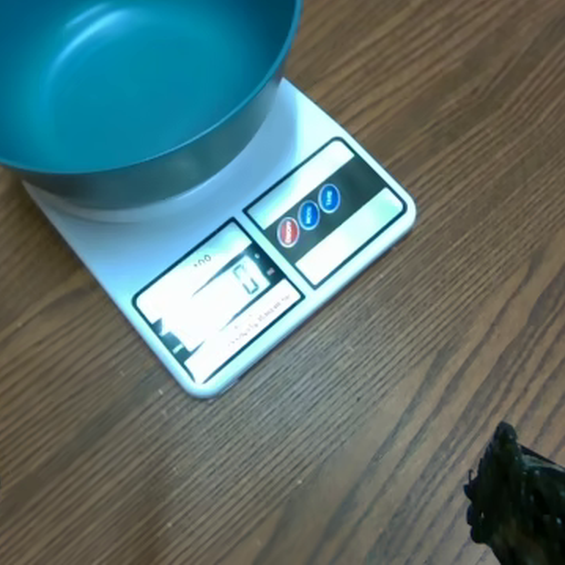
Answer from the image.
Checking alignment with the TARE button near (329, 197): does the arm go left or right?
Right.
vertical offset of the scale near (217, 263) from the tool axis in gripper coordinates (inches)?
Down 1.3 in.
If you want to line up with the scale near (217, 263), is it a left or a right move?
Left.
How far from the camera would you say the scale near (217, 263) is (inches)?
Around 10.1 in.
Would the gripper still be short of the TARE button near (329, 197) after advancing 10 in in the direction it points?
No.
